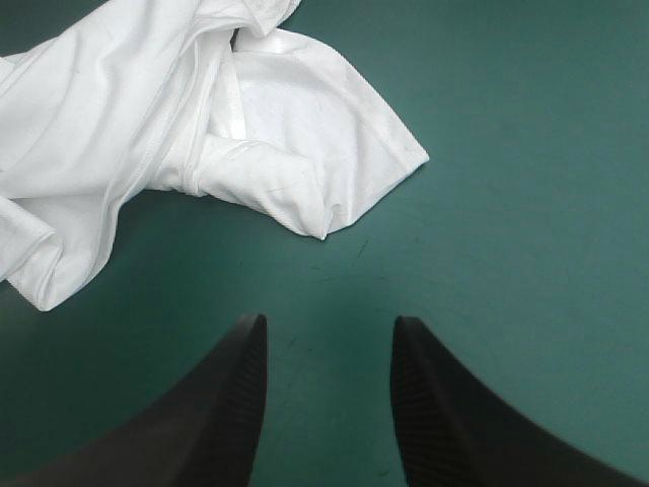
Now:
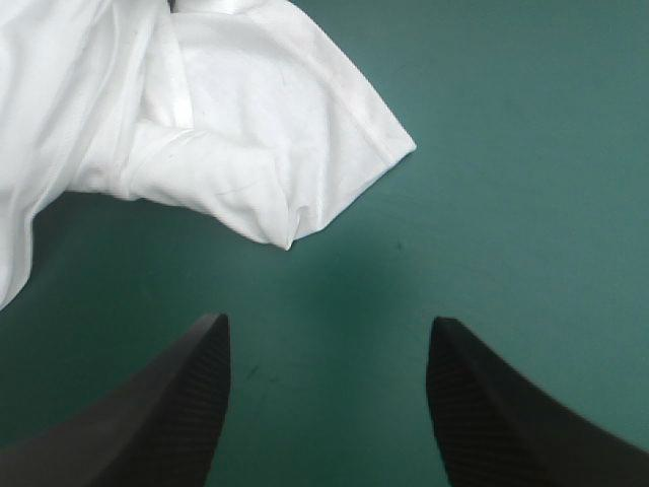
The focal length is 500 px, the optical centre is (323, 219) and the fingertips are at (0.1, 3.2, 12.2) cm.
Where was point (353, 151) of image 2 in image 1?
[377, 161]
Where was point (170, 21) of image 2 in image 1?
[231, 58]
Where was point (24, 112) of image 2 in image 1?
[119, 122]
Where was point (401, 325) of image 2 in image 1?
[414, 305]
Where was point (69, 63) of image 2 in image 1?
[159, 84]
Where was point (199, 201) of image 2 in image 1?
[253, 196]
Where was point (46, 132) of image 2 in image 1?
[137, 138]
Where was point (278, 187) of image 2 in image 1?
[316, 187]
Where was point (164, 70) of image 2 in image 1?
[225, 96]
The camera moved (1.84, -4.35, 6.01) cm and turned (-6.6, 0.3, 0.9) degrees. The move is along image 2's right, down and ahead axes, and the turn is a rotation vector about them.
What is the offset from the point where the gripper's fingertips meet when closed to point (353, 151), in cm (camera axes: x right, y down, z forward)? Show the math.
In image 1: (377, 161)
Lens distortion: small
With the camera's turn undone = (377, 161) rotated by (6.6, -0.3, -0.9) degrees = (374, 101)
Shift in y = 101 - 151 = -50 px
Pixels from centre = 101 - 219 = -118 px
Depth = (focal length * move down - pixels from centre * move ahead) / shift = (500 * (-4.35) - (-118) * 6.01) / (-50) = (-2175 - (-709.18)) / (-50) = -1465.82 / (-50) = 29.3 cm
Right of the camera = (x - centre x) * depth / focal length = (353 - 323) * 29.3 / 500 = 1.8 cm
Down from the camera = (y - centre y) * depth / focal length = (151 - 219) * 29.3 / 500 = -4.0 cm
From the fingertips = (right, down, depth) - fingertips = (1.8, -4.0, 29.3) - (0.1, 3.2, 12.2) = (1.7, -7.2, 17.1) cm
Would closing now pinch that exact spot? no
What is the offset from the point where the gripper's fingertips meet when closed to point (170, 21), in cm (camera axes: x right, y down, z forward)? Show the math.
In image 1: (231, 58)
Lens distortion: small
With the camera's turn undone = (231, 58) rotated by (6.6, -0.3, -0.9) degrees = (221, -7)
Shift in x = 221 - 170 = 51 px
Pixels from centre = 221 - 323 = -102 px
Depth = (focal length * move right - pixels from centre * move ahead) / shift = (500 * 1.84 - (-102) * 6.01) / 51 = (920 - (-613.02)) / 51 = 1533.02 / 51 = 30.1 cm
Right of the camera: about -9.0 cm
Down from the camera: about -11.8 cm
From the fingertips = (right, down, depth) - fingertips = (-9.0, -11.8, 30.1) - (0.1, 3.2, 12.2) = (-9.1, -15.0, 17.9) cm
Would closing now pinch that exact spot? no
